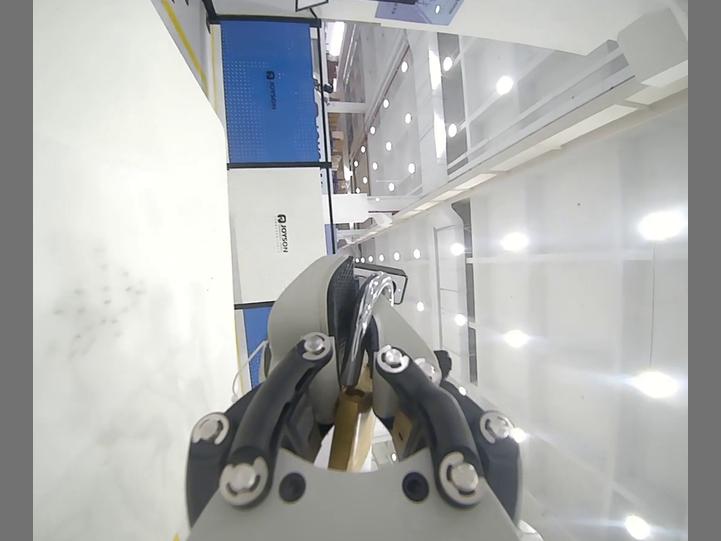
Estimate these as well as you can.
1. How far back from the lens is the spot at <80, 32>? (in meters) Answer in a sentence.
The estimated depth of the spot at <80, 32> from the camera is 0.19 m.
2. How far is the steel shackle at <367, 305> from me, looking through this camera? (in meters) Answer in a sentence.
In this image, the depth of the steel shackle at <367, 305> is roughly 0.11 m.
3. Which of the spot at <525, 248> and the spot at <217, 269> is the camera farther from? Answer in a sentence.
Between the spot at <525, 248> and the spot at <217, 269>, the greater distance from the camera belongs to the spot at <525, 248>.
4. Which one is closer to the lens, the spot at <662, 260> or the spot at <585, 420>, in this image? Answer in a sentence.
Of the spot at <662, 260> and the spot at <585, 420>, the camera is closer to the spot at <662, 260>.
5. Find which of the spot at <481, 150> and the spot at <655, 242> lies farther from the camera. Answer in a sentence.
For the spot at <481, 150> versus the spot at <655, 242>, the deeper object is the spot at <481, 150>.
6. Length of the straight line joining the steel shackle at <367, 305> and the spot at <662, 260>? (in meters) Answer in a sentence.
The distance separating the steel shackle at <367, 305> and the spot at <662, 260> is roughly 4.97 m.
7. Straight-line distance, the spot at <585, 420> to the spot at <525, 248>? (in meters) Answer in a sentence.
distance from the spot at <585, 420> to the spot at <525, 248> is roughly 2.81 m
